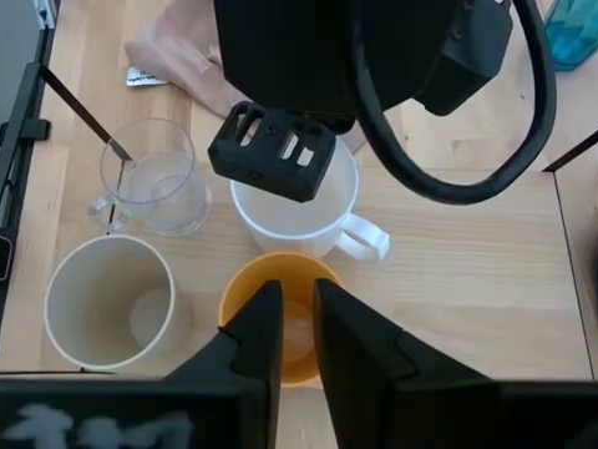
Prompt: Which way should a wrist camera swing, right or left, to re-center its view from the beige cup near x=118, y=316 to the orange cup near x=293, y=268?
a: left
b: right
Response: b

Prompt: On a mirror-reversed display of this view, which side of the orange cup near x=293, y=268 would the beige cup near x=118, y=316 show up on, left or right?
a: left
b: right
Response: b

